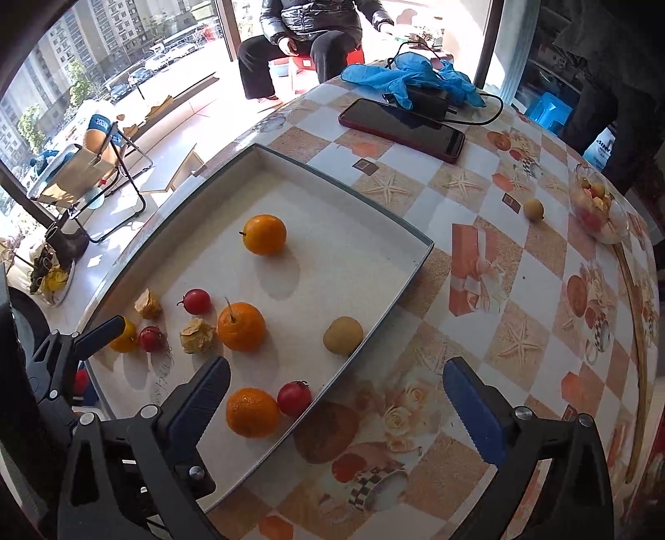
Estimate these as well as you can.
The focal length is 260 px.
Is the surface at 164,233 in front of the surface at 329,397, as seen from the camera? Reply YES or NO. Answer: NO
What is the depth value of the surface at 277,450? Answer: Roughly 6 inches.
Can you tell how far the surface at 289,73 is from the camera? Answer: Its depth is about 45 inches.
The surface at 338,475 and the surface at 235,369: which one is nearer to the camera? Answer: The surface at 338,475 is nearer.
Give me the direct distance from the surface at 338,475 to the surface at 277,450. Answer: The distance is about 2 inches.
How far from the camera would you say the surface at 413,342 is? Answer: Roughly 7 inches.
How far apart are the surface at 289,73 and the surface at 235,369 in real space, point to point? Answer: Approximately 65 inches.
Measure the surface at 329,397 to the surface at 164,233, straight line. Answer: Looks like 8 inches.
